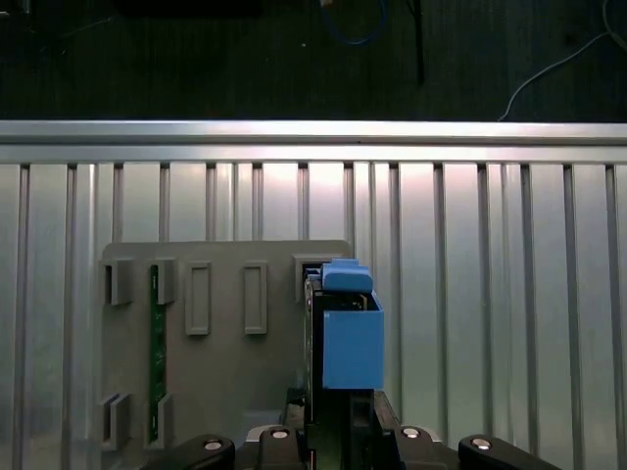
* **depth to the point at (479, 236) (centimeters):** 34
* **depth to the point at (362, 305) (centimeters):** 13
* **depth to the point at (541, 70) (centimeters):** 119
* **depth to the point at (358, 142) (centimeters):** 34
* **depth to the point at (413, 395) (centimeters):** 33
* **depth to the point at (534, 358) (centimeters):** 34
